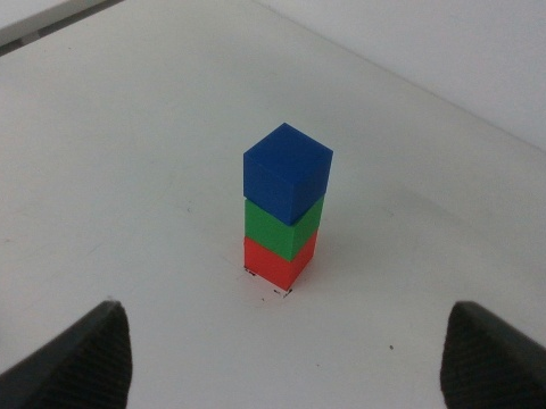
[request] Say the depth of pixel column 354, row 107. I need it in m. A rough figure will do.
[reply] 0.68 m
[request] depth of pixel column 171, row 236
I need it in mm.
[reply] 519 mm
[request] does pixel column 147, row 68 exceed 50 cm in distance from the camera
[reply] yep
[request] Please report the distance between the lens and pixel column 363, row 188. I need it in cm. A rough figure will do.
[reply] 59 cm
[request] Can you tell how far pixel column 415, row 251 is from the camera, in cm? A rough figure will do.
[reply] 54 cm
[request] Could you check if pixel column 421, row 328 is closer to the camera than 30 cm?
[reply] nope
